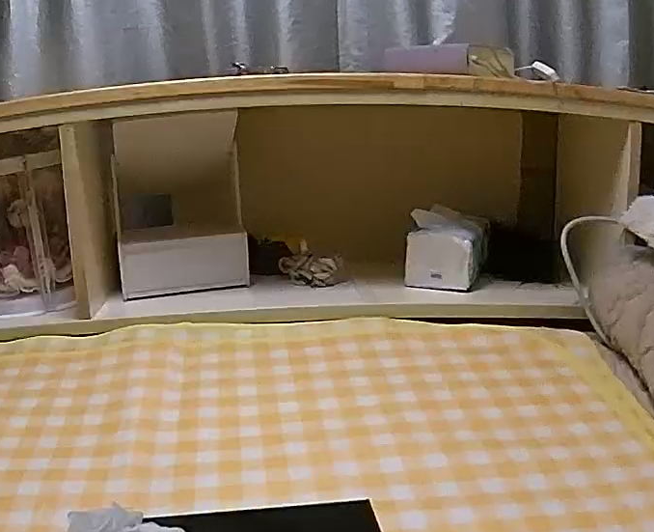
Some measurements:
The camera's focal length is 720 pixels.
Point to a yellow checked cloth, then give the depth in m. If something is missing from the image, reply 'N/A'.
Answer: [258, 432], 0.641 m
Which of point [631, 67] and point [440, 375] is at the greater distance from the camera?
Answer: As for point [631, 67] and point [440, 375], the farther away is point [631, 67].
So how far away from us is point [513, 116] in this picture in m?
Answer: From the lens, point [513, 116] is about 1.088 m away.
